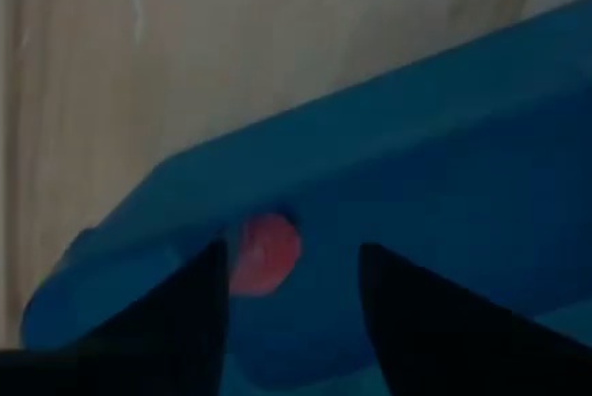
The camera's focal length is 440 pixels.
Q1. to get to the blue tupperware located at [455, 156], which way does the gripper go and how far on each axis
a) left: 2.2 in, up: 0.6 in, forward: 1.6 in b) right: 2.2 in, up: 0.6 in, forward: 1.6 in
A1. b

